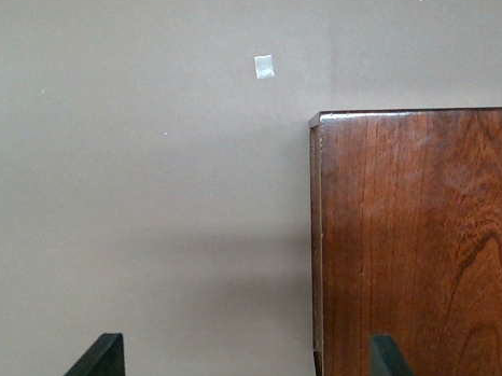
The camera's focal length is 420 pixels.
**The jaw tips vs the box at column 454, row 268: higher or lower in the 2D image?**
In the 2D image, the jaw tips appear lower than the box at column 454, row 268.

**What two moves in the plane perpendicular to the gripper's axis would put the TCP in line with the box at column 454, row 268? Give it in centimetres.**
It's 17.7 centimetres right and 3.3 centimetres down.

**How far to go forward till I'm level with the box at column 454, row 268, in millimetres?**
That'd be 220 millimetres.

